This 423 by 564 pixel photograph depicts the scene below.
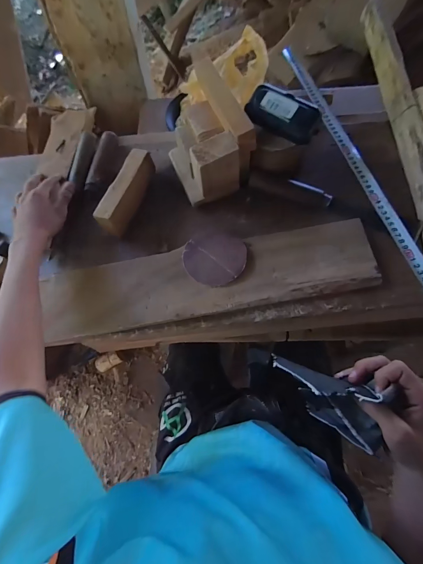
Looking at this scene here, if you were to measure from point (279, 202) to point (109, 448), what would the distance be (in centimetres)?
104.2

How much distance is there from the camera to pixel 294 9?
1705 millimetres

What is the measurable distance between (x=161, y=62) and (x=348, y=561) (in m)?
2.575

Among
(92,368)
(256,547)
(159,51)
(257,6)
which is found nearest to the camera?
(256,547)

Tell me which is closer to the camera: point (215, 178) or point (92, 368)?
point (215, 178)

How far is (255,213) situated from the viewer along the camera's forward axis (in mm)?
485

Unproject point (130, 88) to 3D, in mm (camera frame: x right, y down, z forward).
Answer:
(-191, -454, 696)

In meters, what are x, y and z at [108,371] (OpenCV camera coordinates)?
(-0.393, 0.344, 1.137)

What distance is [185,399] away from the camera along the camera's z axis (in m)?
0.537

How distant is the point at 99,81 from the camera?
68.2 centimetres

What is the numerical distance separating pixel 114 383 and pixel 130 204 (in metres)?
0.856

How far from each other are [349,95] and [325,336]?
1.821ft

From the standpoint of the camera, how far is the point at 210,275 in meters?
0.426

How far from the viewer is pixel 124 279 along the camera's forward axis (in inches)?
16.89

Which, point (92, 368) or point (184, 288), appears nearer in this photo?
point (184, 288)

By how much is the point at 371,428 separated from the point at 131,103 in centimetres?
81.3

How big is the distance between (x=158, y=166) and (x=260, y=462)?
46.7cm

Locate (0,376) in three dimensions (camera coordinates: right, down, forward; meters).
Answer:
(-0.204, 0.091, 0.286)

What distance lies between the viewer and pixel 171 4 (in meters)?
1.765

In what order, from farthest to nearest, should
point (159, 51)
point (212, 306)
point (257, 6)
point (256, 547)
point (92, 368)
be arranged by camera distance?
point (159, 51) → point (257, 6) → point (92, 368) → point (212, 306) → point (256, 547)

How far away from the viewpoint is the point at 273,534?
22.0cm

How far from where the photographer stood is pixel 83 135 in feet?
1.686

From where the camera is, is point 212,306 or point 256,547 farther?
point 212,306
